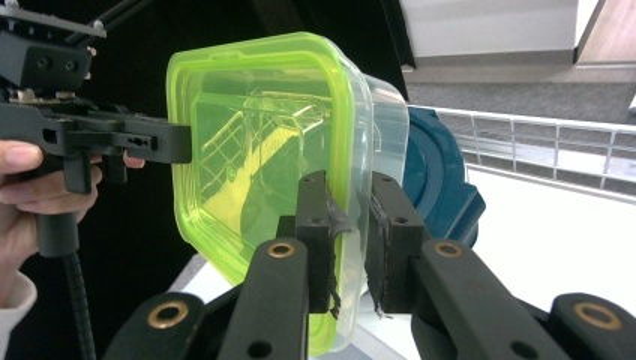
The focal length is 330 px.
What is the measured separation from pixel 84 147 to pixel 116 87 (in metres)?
0.995

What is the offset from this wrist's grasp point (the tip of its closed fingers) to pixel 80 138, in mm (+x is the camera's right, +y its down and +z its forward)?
(-155, -32, 87)

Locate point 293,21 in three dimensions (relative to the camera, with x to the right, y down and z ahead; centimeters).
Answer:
(-10.6, -69.5, 143.1)

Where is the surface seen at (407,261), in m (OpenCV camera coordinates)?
(0.021, 0.019, 0.076)

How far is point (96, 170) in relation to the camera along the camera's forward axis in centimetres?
25.5

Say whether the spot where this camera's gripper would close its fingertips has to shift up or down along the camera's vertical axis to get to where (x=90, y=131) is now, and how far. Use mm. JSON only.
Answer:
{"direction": "up", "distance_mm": 37}

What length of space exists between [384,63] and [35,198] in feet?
4.791

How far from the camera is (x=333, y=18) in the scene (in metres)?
1.399

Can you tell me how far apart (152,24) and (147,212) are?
2.079 ft

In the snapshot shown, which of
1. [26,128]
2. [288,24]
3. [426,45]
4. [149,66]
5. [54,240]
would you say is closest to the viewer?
[26,128]

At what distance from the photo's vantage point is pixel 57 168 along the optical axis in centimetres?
23.2

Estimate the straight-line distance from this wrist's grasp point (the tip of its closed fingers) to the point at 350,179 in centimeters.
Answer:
2.1

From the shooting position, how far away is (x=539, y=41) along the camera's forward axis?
1.427 m

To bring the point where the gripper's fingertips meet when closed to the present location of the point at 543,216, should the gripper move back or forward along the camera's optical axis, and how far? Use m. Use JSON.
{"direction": "forward", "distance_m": 0.099}

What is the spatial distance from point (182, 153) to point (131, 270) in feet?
3.884

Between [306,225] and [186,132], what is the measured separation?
173 millimetres

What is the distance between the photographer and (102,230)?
3.528 ft

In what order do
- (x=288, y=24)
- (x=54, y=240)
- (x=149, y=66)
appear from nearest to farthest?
(x=54, y=240)
(x=149, y=66)
(x=288, y=24)

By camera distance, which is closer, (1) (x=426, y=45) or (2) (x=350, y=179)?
(2) (x=350, y=179)

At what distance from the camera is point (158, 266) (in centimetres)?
125.6

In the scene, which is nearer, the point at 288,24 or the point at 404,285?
the point at 404,285

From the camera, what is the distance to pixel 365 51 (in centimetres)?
146.7

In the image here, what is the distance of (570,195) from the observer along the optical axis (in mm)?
213

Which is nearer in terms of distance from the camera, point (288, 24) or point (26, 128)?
point (26, 128)

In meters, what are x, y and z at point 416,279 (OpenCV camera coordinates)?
(0.022, 0.023, 0.073)

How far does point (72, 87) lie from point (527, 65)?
183.3cm

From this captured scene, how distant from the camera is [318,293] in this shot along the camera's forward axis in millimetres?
76
